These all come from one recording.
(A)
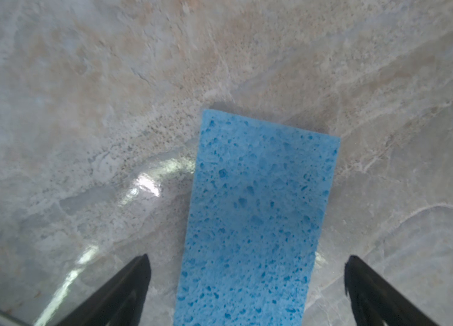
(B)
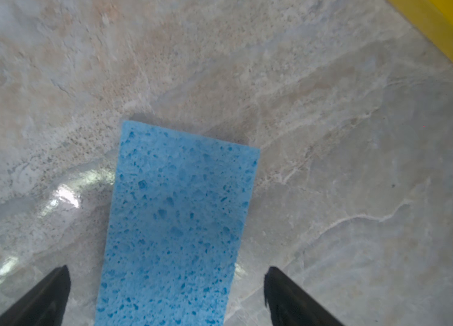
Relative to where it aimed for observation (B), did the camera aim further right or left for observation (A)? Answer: left
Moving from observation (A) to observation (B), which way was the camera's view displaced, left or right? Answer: right
